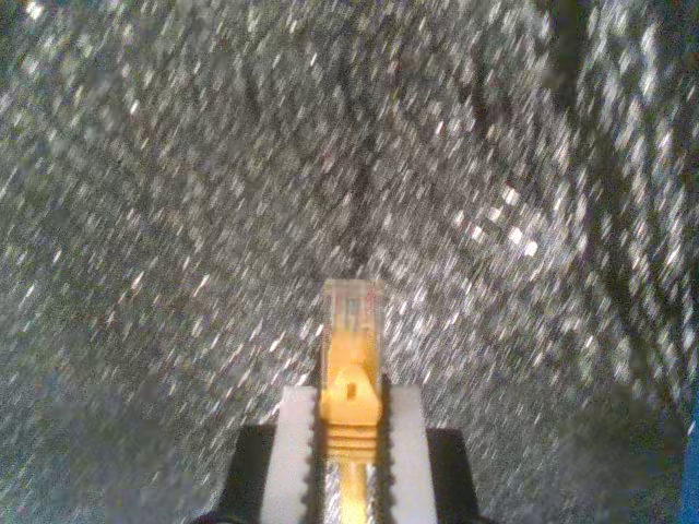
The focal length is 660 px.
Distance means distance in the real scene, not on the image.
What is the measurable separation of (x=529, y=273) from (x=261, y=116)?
4.33 inches

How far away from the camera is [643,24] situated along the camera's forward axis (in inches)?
8.41

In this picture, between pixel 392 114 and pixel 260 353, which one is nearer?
pixel 392 114

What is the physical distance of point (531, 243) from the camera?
23.8 centimetres

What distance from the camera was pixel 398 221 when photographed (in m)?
0.236

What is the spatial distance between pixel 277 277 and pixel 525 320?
9.3 centimetres

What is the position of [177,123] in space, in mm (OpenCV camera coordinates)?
(-61, -46, 225)

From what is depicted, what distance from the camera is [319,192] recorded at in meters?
0.233

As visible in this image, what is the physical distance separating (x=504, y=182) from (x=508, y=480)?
12.4cm

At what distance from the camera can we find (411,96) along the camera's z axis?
222mm

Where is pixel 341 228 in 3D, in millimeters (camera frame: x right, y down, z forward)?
(-6, -11, 238)

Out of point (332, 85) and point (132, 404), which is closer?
point (332, 85)

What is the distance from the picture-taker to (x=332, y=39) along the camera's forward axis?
216 millimetres

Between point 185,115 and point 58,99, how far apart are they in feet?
0.135

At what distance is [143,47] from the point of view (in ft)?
0.709

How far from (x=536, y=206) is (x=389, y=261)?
0.055 meters

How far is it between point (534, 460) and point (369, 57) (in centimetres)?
16.9

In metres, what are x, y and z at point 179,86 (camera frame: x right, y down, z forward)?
(-0.059, -0.057, 0.221)

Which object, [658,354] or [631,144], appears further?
[658,354]

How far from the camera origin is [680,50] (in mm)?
216

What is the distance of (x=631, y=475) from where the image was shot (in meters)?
0.270
